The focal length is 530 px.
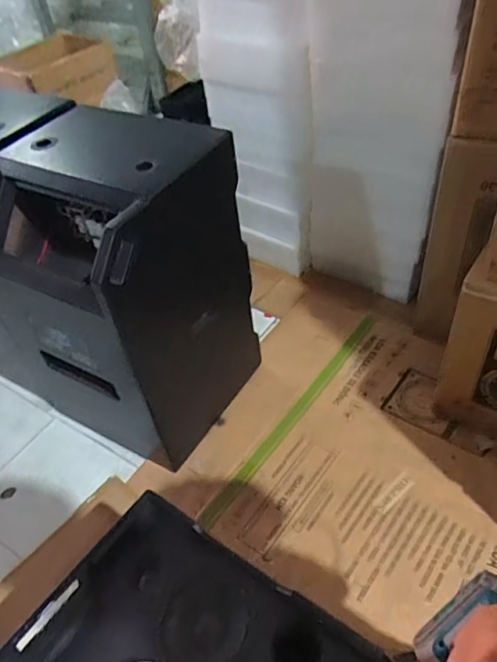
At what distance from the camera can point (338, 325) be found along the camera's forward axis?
204.3 cm

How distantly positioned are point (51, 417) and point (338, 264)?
120.6cm

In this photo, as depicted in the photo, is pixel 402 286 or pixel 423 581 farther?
pixel 402 286

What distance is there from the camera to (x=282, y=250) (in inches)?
85.15

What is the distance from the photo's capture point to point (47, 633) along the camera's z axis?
0.798 meters

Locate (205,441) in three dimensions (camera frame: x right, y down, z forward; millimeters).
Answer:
(-138, 356, 1662)

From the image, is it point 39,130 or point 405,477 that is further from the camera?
point 405,477

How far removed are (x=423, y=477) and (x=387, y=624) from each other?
0.434 meters

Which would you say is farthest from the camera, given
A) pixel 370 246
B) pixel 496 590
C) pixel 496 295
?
pixel 370 246

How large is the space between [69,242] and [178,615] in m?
1.017

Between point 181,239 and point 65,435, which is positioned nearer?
point 181,239

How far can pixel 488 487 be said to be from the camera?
1464 mm

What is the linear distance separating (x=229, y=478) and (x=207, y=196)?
81.3 cm

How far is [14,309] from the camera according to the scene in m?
1.355

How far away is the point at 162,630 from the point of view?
0.823 m

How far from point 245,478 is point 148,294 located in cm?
60.9

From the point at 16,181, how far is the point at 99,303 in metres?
0.405

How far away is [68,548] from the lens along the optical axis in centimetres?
137.8

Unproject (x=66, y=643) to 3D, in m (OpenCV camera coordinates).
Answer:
(-0.286, 0.492, 0.796)

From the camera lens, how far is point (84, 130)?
1327mm

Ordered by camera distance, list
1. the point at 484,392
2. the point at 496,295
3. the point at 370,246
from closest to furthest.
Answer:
the point at 496,295 → the point at 484,392 → the point at 370,246

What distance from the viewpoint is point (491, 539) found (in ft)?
4.457

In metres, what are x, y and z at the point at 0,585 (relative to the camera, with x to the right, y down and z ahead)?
(-0.642, 0.659, 1.319)
